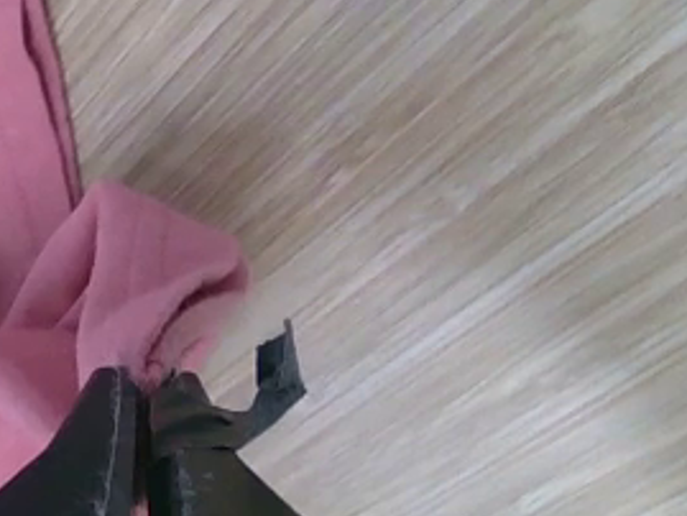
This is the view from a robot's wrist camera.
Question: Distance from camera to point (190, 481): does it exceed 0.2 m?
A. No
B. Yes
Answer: A

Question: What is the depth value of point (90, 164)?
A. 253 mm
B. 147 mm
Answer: A

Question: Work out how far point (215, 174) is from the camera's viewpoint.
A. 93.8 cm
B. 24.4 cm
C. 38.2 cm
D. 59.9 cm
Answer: B

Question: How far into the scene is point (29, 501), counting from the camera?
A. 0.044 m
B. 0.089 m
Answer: B

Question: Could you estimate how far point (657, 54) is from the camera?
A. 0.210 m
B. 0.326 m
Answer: A

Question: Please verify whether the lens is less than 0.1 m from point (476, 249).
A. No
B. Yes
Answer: A

